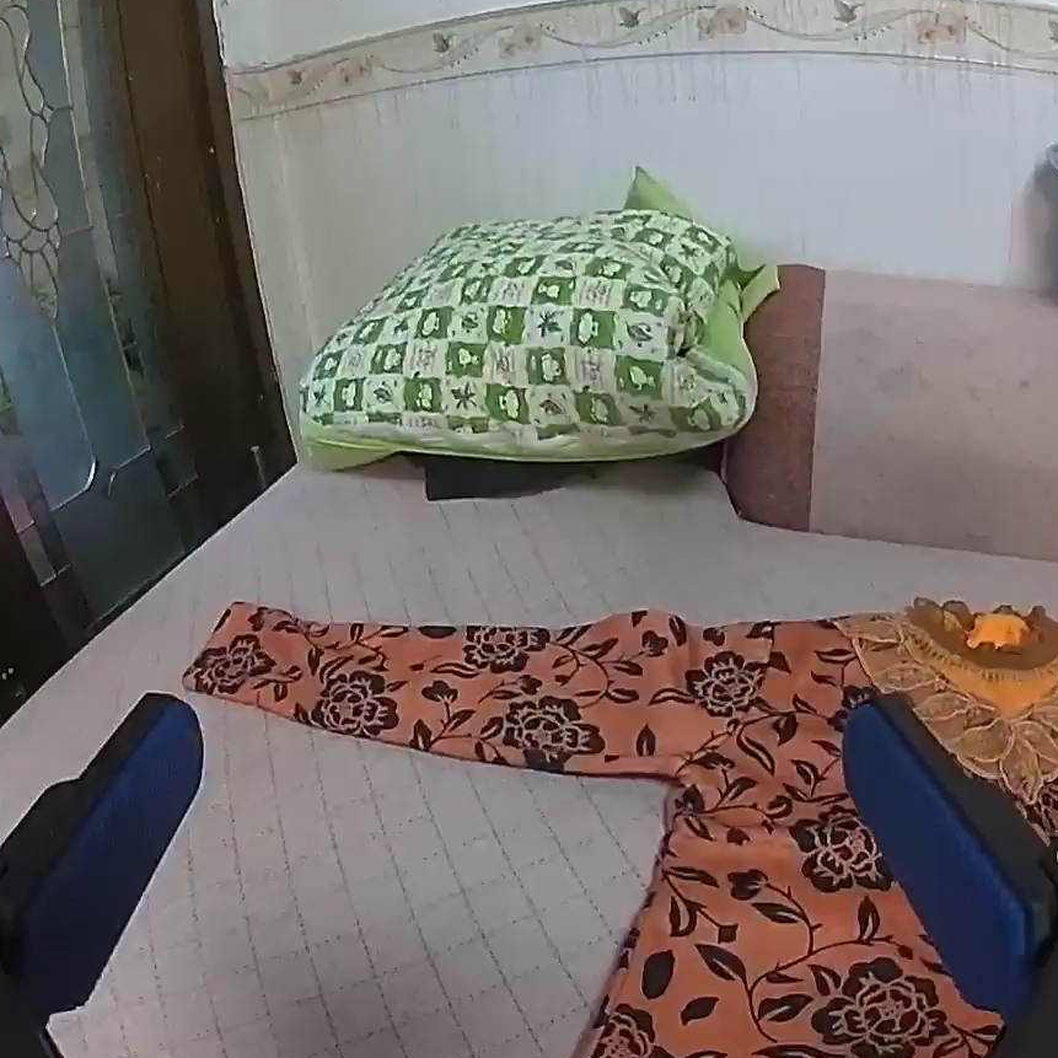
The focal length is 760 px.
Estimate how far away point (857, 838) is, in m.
0.400
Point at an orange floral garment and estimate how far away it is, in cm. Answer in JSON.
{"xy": [777, 1043], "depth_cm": 29.6}
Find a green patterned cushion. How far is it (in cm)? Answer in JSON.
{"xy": [585, 333], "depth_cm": 69.7}
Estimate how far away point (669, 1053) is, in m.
0.300
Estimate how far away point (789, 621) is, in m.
0.602
